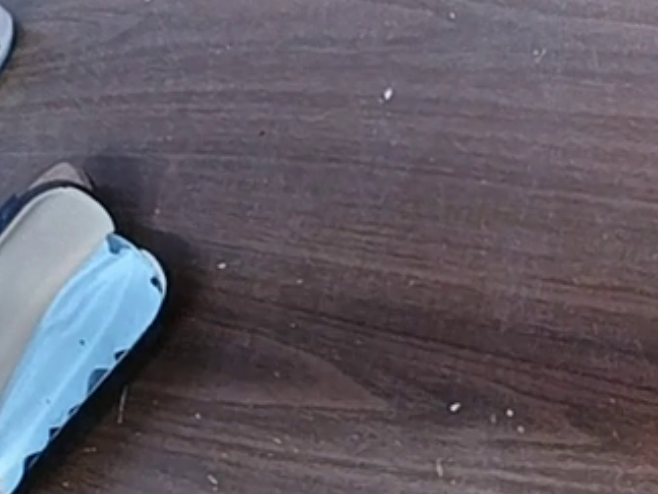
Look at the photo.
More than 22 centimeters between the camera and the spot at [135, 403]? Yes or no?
Yes

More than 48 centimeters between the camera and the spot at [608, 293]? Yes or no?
No

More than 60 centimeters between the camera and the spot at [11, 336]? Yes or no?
No

